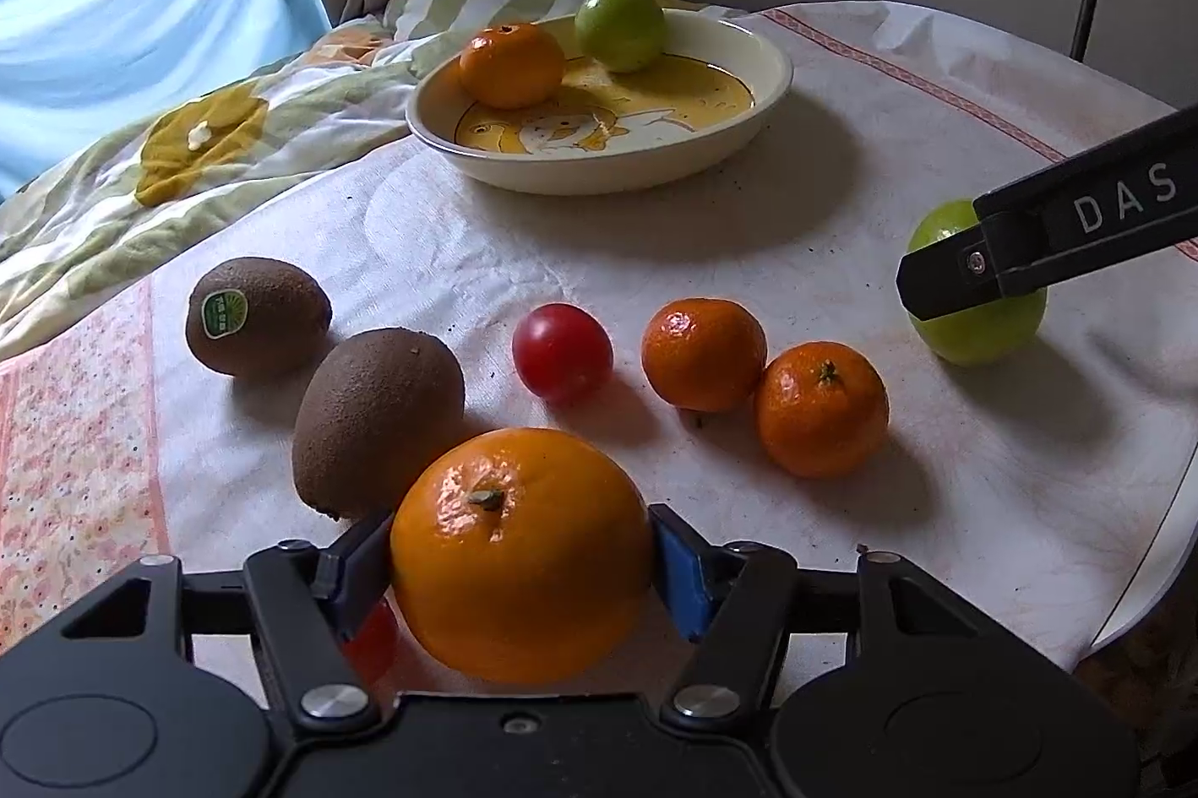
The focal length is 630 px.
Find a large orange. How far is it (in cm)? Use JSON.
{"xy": [514, 535], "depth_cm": 11.6}
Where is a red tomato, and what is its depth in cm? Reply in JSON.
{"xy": [563, 352], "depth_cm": 19.0}
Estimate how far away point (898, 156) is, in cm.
25.7
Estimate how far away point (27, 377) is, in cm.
29.3
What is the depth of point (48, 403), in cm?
27.2
